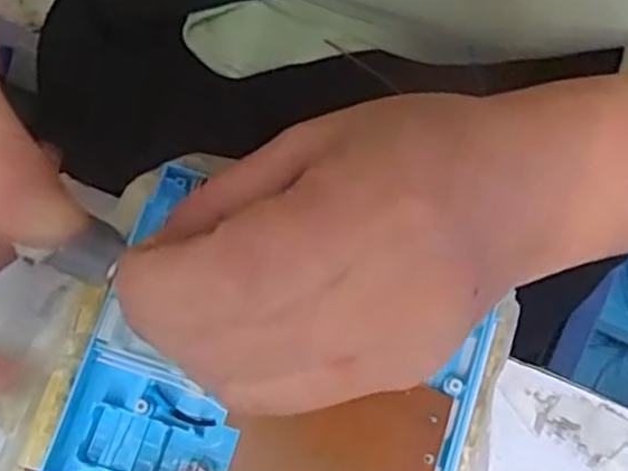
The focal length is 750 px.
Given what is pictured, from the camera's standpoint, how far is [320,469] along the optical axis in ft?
0.832

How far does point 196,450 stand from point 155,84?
0.198 meters

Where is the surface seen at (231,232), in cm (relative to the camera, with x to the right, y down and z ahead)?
(-1.7, 0.0, 15.1)

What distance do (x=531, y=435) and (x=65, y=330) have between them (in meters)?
0.187

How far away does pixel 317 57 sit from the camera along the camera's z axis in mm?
366

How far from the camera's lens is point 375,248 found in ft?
0.536

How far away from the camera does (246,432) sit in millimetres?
257

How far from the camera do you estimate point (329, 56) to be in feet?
1.193

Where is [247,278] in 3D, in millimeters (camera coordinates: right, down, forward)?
(-13, 9, 149)

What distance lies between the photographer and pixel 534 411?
308 mm

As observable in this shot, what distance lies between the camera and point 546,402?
0.309 metres

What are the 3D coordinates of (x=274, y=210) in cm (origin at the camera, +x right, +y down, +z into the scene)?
(-0.8, -0.5, 15.4)

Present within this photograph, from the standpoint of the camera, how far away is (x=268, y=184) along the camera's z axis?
0.203 metres

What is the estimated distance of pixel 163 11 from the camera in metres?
0.379
